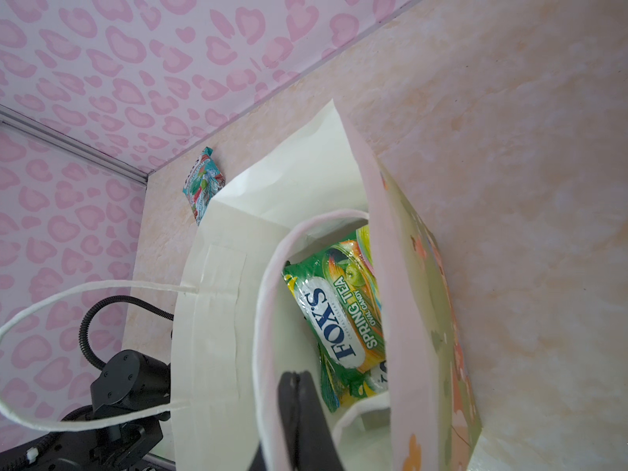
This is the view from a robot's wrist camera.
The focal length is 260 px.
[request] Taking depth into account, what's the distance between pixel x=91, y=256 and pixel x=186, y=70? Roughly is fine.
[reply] 58 centimetres
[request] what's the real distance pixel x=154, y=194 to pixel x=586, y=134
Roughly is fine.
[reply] 95 centimetres
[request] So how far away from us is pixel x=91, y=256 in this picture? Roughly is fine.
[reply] 73 centimetres
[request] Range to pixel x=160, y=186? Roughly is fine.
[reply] 80 centimetres
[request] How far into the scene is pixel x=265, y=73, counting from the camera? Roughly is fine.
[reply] 60 centimetres
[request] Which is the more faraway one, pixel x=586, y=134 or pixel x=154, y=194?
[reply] pixel x=154, y=194
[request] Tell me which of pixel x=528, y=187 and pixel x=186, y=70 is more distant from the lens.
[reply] pixel x=186, y=70
